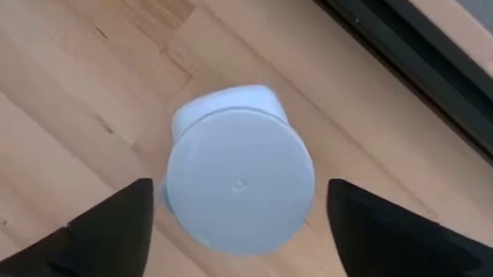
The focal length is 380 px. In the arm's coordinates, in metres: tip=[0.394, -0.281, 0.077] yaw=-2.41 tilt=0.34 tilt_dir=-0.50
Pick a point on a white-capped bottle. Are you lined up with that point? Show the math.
White-capped bottle: at (238, 180)
Where the gripper would land: (245, 191)
Offset right in the image: about -0.002 m
Offset up in the image: about 0.004 m
Image right, in the arm's axes = (cos(yaw), sin(yaw)) = (cos(-2.41), sin(-2.41)) = (-0.744, -0.668)
Image up, in the arm's axes = (-sin(yaw), cos(yaw)) = (0.668, -0.744)
Move = offset right * image right + offset up * image up = -0.002 * (-0.744, -0.668) + 0.004 * (0.668, -0.744) = (0.004, -0.002) m
New position = tip + move = (0.394, -0.281) + (0.004, -0.002) = (0.398, -0.283) m
Distance to move = sqrt(0.004^2 + (-0.002)^2) = 0.004 m
Lined up (within 0.02 m)? 0.004 < 0.02, so yes
